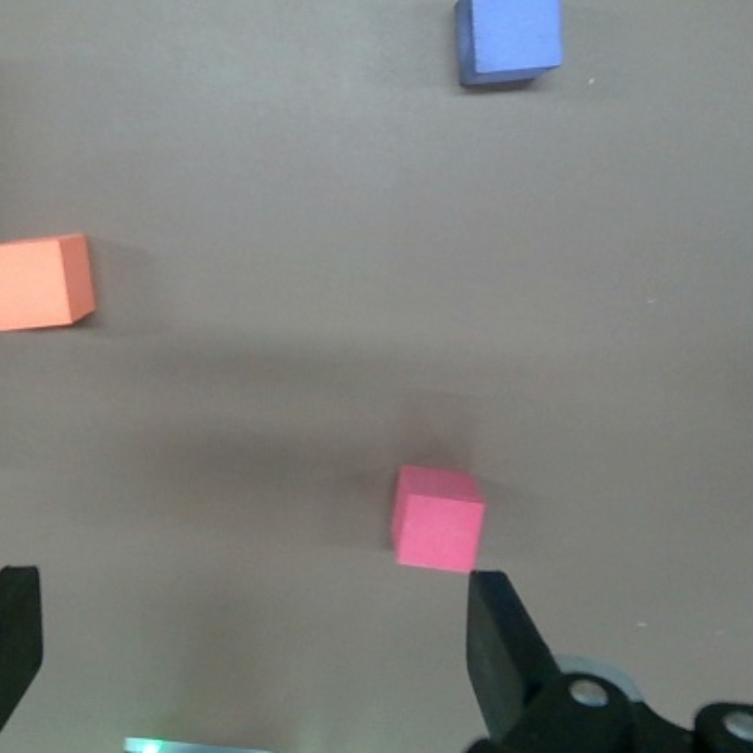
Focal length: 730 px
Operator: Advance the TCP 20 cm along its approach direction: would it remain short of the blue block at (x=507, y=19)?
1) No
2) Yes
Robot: 2
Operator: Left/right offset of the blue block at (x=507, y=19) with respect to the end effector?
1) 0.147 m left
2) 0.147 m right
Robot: 2
